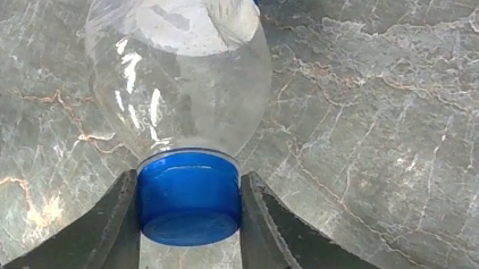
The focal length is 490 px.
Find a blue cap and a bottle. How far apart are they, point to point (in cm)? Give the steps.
Blue cap: at (187, 183), depth ≈ 13.2 cm
Bottle: at (177, 55), depth ≈ 15.2 cm
Offset across the image ≈ 3.7 cm
Depth offset = 15.2 − 13.2 = 2.0 cm
Distance = √(offset across the image² + depth offset²) = √(3.7² + 2.0²) = 4.2 cm
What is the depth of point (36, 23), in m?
0.380
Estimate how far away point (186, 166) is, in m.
0.135
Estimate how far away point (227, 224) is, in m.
0.135
